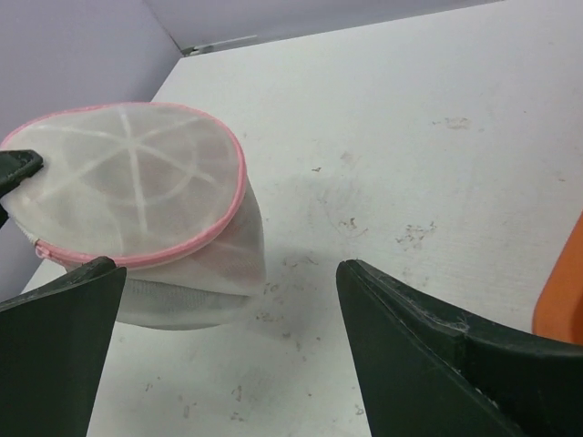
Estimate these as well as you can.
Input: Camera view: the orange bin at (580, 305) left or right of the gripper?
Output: right
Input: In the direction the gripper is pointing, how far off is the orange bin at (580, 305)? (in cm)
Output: 1.3 centimetres
